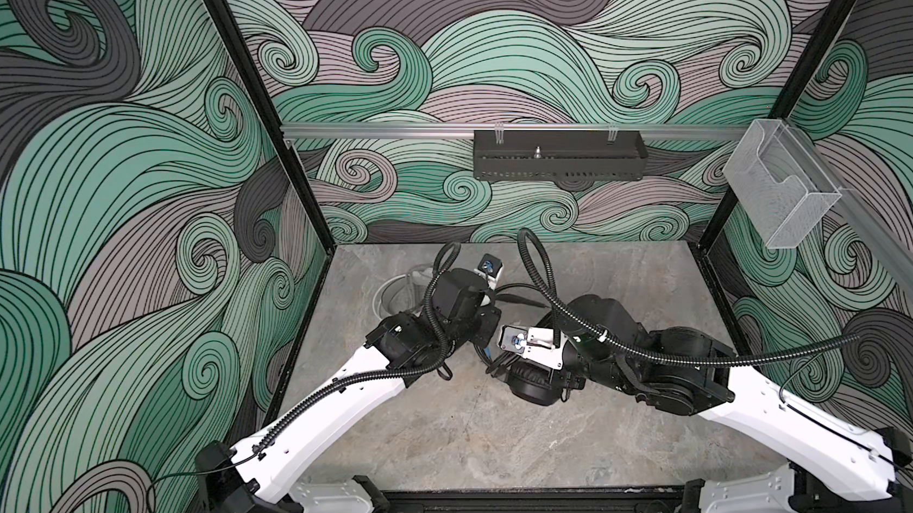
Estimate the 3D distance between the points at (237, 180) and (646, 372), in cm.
90.2
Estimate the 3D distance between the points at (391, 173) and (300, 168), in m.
0.241
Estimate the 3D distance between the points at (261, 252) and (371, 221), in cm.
34.3
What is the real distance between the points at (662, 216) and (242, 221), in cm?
112.7
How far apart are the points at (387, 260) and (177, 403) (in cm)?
62.9
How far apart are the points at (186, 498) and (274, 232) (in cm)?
58.5
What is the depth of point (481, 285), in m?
0.539
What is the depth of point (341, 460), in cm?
83.1
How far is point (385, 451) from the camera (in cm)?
84.0
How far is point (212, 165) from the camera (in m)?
0.782
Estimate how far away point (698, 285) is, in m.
1.158
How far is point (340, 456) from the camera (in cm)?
83.2
